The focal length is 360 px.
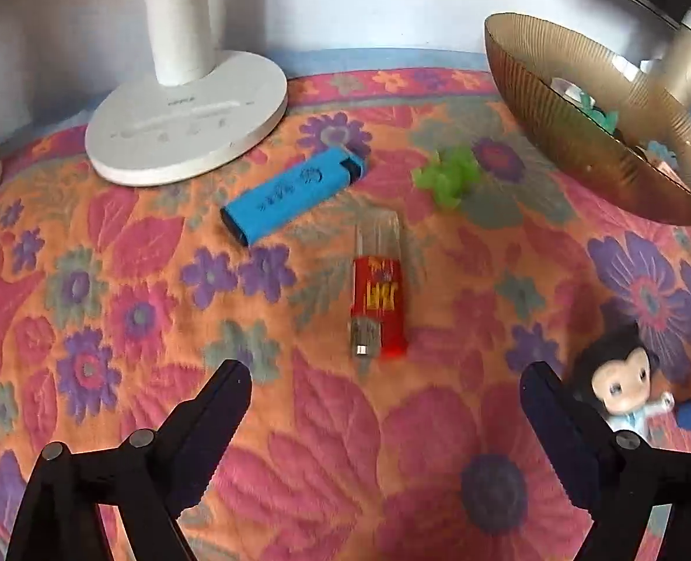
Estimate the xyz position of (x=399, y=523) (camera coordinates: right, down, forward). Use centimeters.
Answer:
(1.7, 8.7, 10.6)

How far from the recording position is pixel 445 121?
226mm

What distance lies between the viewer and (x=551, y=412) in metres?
0.080

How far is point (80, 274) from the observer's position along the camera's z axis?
14.6cm

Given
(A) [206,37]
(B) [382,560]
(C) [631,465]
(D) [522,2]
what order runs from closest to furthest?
(C) [631,465] → (B) [382,560] → (A) [206,37] → (D) [522,2]

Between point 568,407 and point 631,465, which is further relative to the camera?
point 568,407

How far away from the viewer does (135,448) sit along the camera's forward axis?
0.213 ft

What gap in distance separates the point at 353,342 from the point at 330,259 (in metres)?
0.041

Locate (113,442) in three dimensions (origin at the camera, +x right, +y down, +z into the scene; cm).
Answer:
(-9.5, 6.5, 11.1)

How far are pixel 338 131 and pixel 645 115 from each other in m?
0.315

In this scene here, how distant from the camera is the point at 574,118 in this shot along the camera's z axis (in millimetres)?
146

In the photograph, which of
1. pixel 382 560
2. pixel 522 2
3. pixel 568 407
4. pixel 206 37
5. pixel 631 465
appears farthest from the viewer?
pixel 522 2

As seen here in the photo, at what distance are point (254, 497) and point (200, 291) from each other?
3.44 inches

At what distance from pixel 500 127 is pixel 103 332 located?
0.915 ft

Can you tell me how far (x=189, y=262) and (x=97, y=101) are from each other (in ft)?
0.737

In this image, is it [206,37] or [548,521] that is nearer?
[548,521]

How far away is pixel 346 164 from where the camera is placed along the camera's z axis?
179 millimetres

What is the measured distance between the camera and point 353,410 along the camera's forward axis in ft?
0.420

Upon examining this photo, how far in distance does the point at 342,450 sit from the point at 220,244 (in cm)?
10.5

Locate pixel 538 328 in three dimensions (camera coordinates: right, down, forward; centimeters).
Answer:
(9.0, 2.3, 15.0)

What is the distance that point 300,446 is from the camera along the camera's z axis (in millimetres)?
119

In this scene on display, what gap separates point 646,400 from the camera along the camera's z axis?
118 millimetres

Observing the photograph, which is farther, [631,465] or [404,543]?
[404,543]
